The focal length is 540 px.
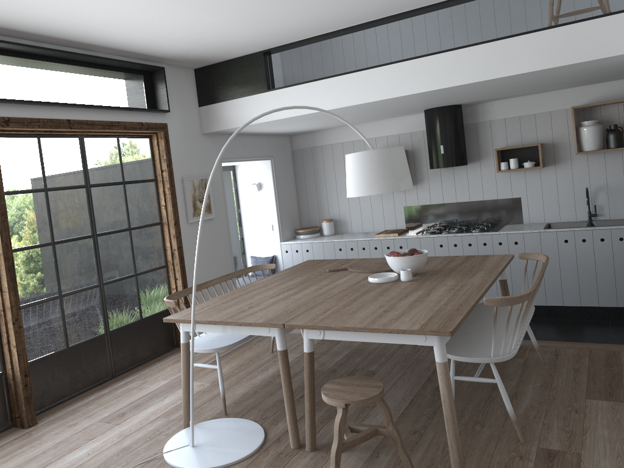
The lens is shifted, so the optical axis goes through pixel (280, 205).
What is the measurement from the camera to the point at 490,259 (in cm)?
420

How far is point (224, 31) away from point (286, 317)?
255 cm

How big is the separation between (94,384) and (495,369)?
128 inches

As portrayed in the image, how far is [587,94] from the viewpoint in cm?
557

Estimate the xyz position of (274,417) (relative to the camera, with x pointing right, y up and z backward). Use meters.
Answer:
(-0.04, -1.41, -3.57)

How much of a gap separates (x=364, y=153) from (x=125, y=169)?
2.53 m

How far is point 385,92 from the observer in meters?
4.71

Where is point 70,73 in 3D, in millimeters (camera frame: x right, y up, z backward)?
(-1788, 1116, -4564)

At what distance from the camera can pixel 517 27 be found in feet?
13.8

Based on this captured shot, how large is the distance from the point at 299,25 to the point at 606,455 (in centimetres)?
368

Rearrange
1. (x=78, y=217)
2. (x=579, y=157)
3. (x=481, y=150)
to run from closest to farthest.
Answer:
(x=78, y=217), (x=579, y=157), (x=481, y=150)

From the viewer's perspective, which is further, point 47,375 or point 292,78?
point 292,78

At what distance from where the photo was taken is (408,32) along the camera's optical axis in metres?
4.63

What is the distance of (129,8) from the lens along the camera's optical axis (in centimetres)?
369

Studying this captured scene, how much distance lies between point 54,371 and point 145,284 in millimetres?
1161

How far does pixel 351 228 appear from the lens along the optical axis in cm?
708

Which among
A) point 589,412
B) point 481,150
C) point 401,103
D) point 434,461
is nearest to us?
point 434,461

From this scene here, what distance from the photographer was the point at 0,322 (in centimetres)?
389

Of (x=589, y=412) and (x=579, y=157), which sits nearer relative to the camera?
(x=589, y=412)

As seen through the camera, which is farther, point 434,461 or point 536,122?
point 536,122

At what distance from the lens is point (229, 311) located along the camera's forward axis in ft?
11.5

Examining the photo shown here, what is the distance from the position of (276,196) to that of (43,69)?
3.39 m

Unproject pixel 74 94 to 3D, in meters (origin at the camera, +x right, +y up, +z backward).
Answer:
(-1.76, 0.94, -4.58)
